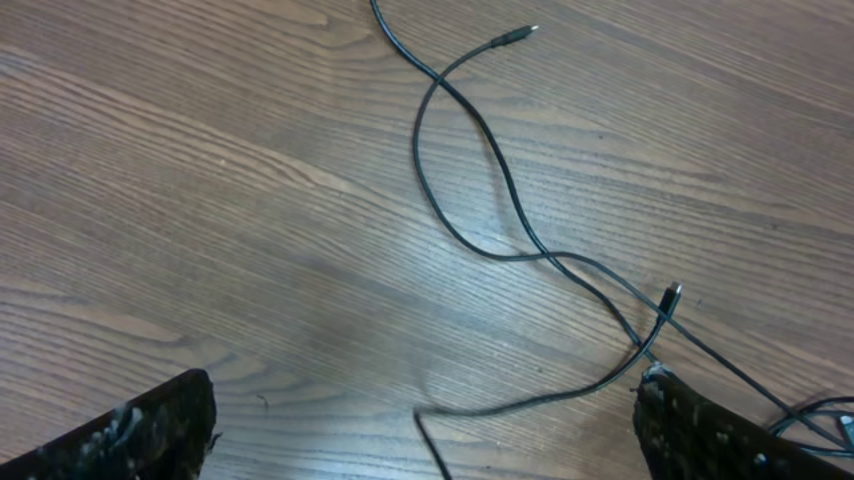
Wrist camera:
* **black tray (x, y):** Not visible.
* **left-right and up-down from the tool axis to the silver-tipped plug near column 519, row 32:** Right: 7.8 cm, then up: 7.0 cm.
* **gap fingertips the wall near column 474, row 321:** Wall not visible.
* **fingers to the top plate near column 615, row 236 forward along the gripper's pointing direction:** Not in view.
